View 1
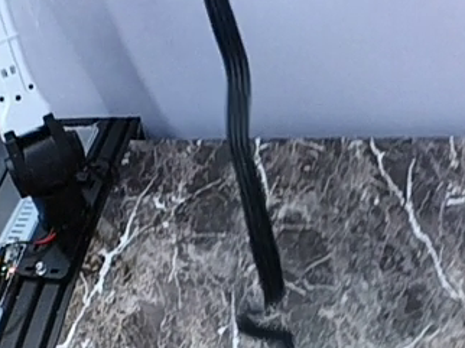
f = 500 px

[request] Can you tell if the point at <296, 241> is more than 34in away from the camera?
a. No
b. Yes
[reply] a
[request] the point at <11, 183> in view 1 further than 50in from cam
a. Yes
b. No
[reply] b
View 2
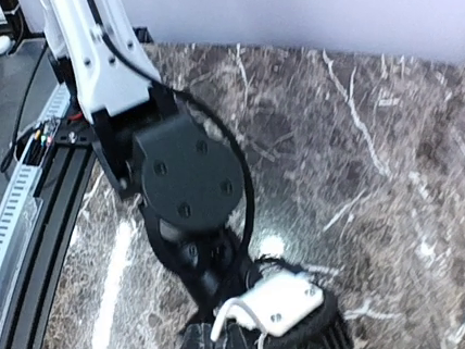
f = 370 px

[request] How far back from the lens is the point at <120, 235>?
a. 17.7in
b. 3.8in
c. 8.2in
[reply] a
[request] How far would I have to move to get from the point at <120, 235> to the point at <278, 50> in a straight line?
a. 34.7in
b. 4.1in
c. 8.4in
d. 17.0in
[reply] d
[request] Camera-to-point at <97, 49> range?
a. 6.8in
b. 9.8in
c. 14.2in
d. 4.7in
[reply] b
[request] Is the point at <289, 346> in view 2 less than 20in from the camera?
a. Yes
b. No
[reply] a
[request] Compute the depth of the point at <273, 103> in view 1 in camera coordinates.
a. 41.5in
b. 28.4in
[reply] b
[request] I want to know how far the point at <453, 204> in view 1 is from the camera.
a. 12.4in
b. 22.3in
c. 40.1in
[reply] b
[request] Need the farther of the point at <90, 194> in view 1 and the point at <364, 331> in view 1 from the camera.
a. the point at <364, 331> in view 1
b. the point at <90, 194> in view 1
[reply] b
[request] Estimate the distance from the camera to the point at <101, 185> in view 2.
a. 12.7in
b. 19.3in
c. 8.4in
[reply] b
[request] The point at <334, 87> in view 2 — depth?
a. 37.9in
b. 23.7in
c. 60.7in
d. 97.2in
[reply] b
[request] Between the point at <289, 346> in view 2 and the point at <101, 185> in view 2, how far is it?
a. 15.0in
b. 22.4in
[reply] a
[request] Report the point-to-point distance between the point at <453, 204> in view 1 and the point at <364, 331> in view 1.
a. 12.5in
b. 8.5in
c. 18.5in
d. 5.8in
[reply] b
